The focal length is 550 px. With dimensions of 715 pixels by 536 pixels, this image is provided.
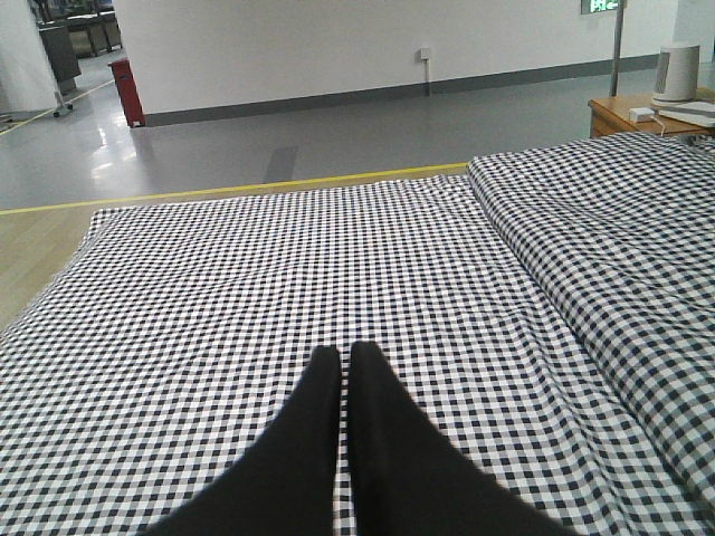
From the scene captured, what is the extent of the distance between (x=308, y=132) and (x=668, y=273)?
322.4cm

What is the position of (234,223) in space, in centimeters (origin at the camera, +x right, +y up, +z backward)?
(-26.9, 5.3, -132.7)

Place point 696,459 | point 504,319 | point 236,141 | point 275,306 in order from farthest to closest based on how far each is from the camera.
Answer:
point 236,141 > point 275,306 > point 504,319 > point 696,459

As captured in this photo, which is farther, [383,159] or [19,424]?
[383,159]

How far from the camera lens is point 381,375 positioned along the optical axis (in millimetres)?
103

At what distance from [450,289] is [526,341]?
0.184 meters

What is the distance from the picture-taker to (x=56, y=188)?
3431 millimetres

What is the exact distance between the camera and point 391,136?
138.35 inches

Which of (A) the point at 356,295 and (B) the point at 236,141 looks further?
(B) the point at 236,141

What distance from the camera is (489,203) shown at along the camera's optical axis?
1.200 meters

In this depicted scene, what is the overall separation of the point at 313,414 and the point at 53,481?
709mm

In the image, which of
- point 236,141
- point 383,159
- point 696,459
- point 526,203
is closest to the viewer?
point 696,459

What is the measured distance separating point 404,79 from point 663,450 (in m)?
4.066

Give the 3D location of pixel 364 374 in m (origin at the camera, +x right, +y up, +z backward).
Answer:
(0.003, -0.024, -0.103)

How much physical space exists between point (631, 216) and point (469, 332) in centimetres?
40.5

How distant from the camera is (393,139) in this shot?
3457 mm

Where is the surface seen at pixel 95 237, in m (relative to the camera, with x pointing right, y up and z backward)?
(-0.596, 0.021, -1.322)

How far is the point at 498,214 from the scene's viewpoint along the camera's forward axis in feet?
3.745

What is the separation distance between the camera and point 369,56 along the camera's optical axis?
14.045 feet

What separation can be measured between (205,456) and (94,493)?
0.125 meters

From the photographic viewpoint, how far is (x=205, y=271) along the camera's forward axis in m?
1.113

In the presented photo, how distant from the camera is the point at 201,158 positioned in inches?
142.38

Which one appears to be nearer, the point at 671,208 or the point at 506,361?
the point at 506,361
